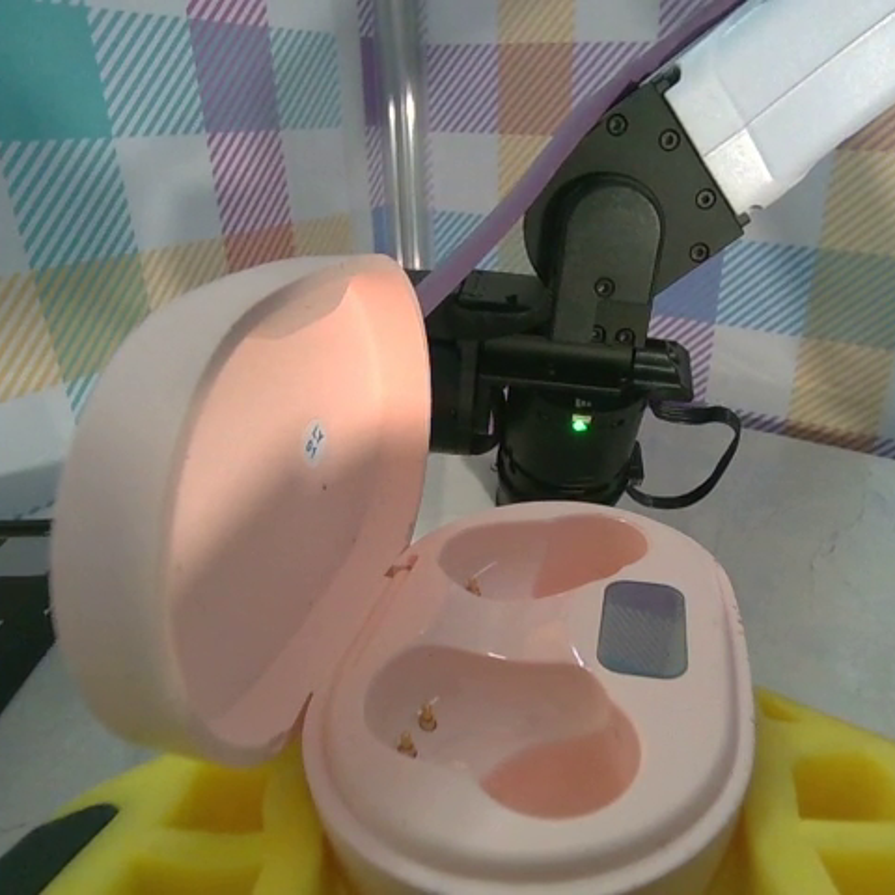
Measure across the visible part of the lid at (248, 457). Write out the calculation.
Physical size ≈ 4.1 cm
Edge pixels: (175, 750), (298, 260)
Size in pixels = sqrt((298 - 175)^2 + (750 - 260)^2) = 505 px
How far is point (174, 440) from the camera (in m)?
0.05
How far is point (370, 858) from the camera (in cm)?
5.1
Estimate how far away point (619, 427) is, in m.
0.28
